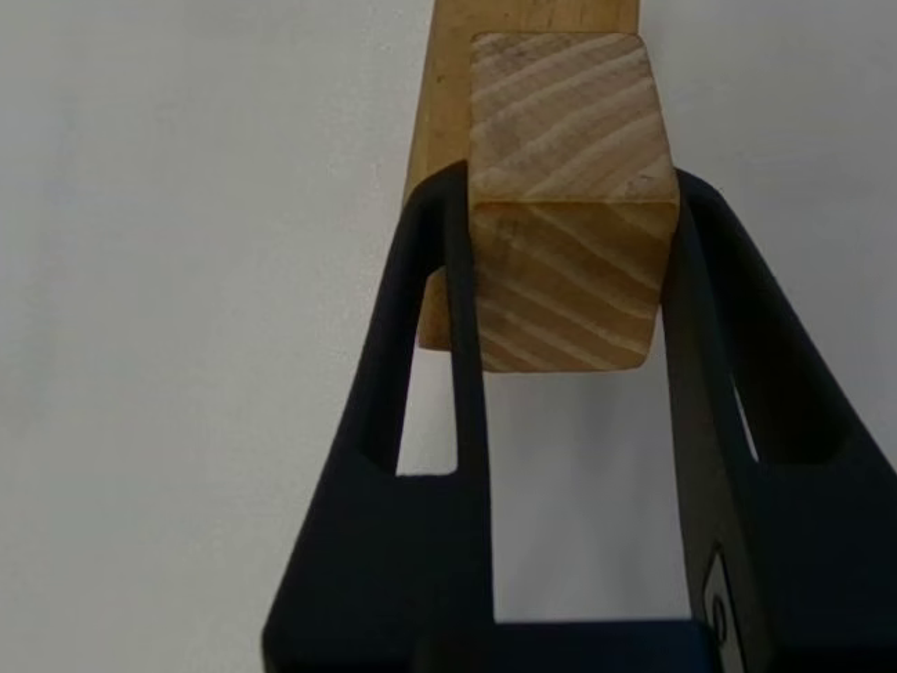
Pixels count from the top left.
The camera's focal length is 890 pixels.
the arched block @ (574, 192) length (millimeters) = 46
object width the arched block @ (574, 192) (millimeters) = 24
